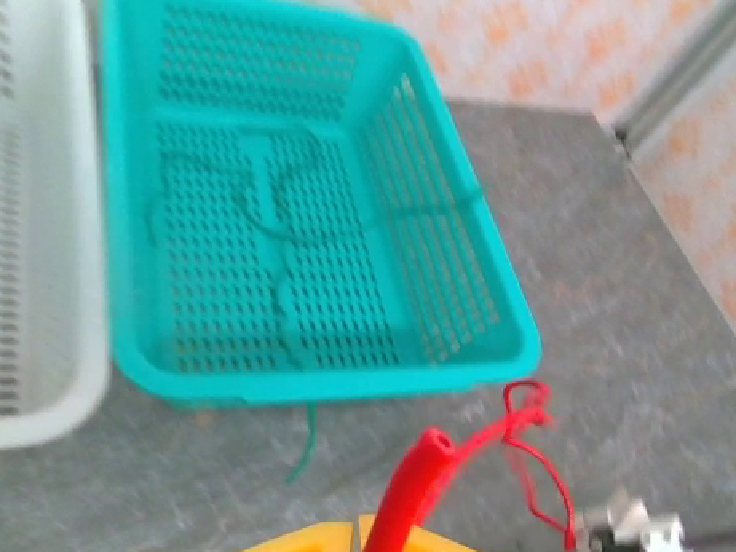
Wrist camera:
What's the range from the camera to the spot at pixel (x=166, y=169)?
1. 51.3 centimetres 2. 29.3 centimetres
1.

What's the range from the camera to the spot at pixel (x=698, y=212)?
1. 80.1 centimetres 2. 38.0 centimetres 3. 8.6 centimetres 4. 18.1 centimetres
1.

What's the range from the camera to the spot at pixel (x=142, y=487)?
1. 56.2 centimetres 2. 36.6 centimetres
2.

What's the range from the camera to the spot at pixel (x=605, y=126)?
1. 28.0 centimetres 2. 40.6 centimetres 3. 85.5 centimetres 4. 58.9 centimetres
3.

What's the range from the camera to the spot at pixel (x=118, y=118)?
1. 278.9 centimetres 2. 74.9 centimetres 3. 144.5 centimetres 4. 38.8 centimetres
4.

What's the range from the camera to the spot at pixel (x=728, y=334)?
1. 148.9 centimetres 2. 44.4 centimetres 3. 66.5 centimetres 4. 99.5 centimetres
3.

